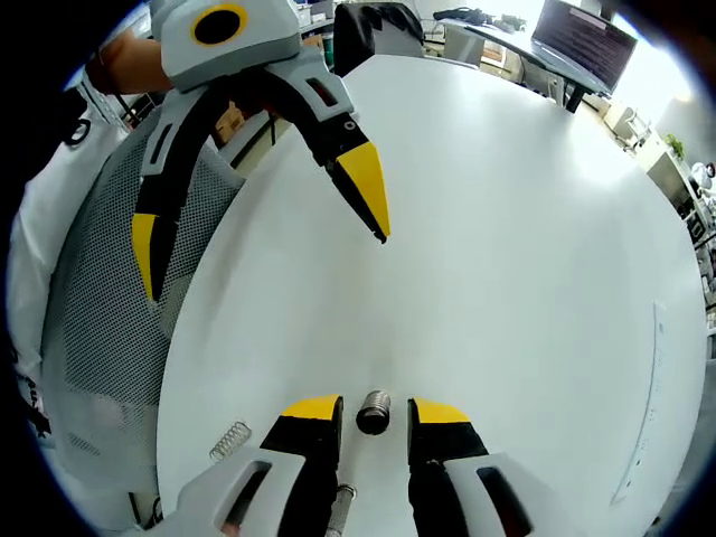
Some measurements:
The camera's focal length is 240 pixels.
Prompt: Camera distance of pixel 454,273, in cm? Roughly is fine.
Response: approximately 18 cm

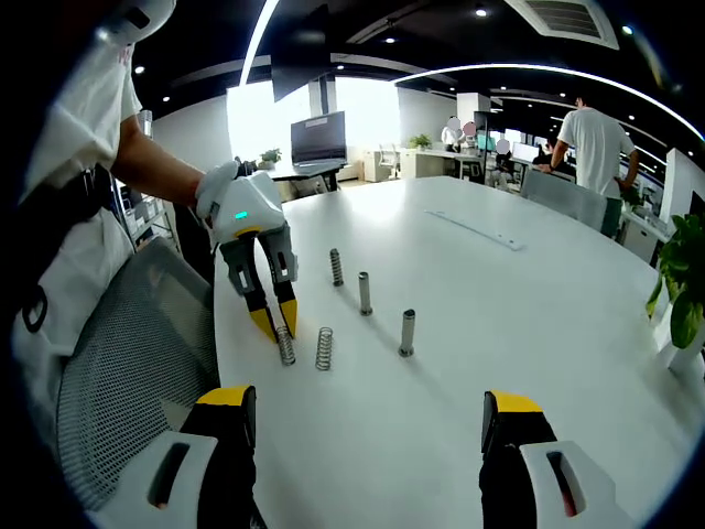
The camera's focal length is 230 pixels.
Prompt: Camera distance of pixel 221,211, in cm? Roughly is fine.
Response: approximately 17 cm

